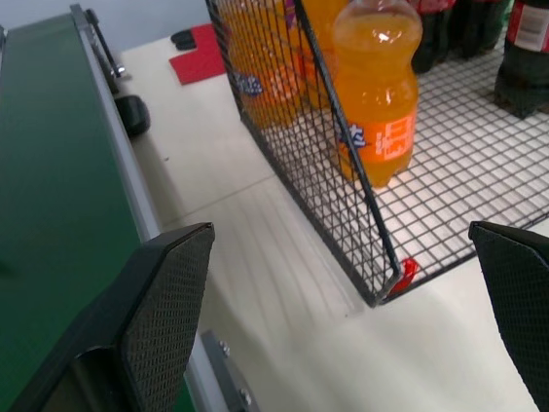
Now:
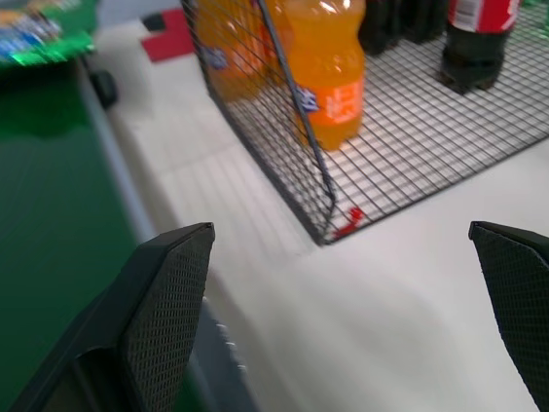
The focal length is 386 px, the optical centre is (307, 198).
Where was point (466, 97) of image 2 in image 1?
[527, 122]
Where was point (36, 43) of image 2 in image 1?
moved
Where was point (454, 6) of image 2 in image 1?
[517, 23]
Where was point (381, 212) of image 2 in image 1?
[438, 264]
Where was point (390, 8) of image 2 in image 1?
[438, 23]
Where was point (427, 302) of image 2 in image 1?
[503, 383]
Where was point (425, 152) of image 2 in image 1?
[485, 189]
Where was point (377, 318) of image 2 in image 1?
[443, 402]
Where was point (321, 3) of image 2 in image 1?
[372, 30]
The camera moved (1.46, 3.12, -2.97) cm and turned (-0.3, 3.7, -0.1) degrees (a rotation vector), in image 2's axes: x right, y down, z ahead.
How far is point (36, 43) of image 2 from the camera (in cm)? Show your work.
In image 1: it moved, so can't triangulate
Depth: about 31.5 cm
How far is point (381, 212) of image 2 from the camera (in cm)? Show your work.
In image 1: (438, 264)
Lens distortion: small
Corrected for the turn = (438, 264) rotated by (0.3, -3.7, 0.1) degrees = (411, 261)
Disparity in y = 261 - 212 = 49 px
Pixels from centre = 261 - 198 = 63 px
Depth = (focal length * move down - pixels from centre * move ahead) / disparity = (386 * 3.12 - 63 * (-2.97)) / 49 = (1204.32 - (-187.11)) / 49 = 1391.43 / 49 = 28.4 cm
